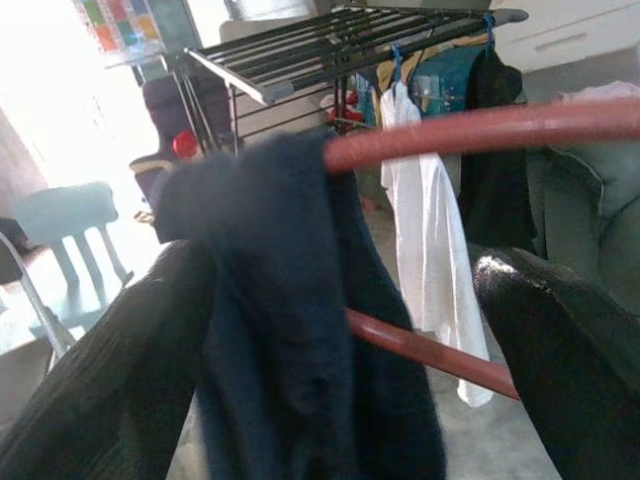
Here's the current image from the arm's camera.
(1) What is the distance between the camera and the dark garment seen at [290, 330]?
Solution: 10.7 centimeters
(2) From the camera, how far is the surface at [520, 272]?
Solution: 8.3 centimeters
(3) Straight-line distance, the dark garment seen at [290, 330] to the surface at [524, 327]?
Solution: 5.5 centimeters
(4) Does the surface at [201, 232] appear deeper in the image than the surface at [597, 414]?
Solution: yes
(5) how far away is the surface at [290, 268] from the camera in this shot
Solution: 11.1 centimeters
